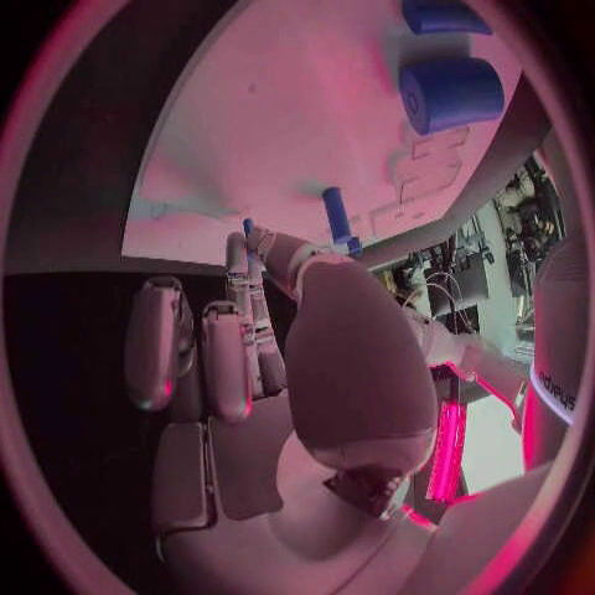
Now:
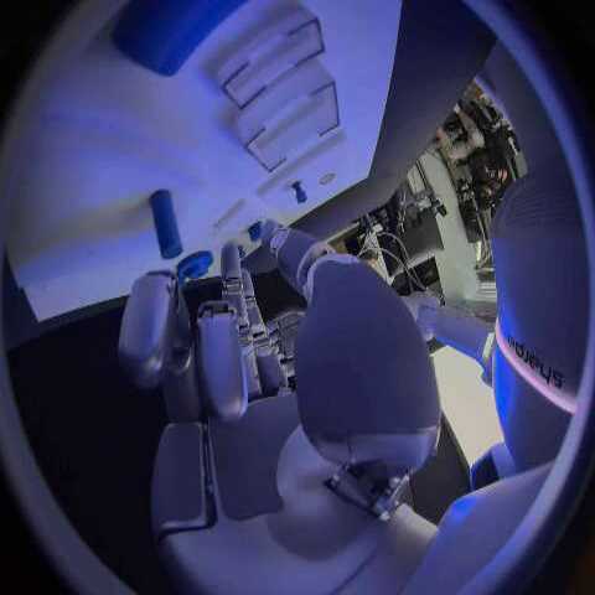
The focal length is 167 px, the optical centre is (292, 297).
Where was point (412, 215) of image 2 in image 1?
[461, 257]
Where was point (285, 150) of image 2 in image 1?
[416, 192]
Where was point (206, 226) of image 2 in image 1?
[324, 227]
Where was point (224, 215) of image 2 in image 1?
hidden
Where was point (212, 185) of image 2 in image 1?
[354, 197]
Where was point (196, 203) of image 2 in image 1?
hidden
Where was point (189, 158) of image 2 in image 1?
[357, 171]
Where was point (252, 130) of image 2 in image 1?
[409, 175]
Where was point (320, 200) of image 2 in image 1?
[402, 230]
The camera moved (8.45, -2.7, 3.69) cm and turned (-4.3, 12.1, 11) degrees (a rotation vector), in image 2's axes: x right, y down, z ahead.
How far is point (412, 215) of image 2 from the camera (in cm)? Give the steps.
Same point in image 1: (461, 257)
Lens distortion: too large to triangulate
Depth ≈ 127.7 cm
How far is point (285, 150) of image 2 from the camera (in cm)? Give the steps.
Same point in image 1: (416, 192)
Lens distortion: too large to triangulate
Depth ≈ 11.0 cm
